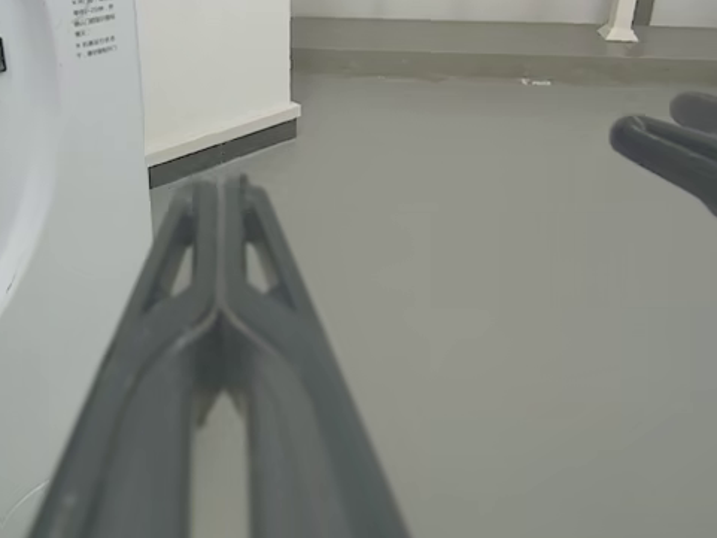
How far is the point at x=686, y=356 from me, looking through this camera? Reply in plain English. I'd say 99.0 centimetres.
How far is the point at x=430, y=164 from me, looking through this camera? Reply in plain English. I'd say 137.3 centimetres.
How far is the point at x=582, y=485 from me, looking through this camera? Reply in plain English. I'd say 81.5 centimetres.
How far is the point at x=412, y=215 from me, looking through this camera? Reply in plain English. I'd say 122.4 centimetres.
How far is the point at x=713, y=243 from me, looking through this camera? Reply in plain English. I'd say 120.1 centimetres.
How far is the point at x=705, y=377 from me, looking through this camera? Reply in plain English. I'd say 96.2 centimetres.
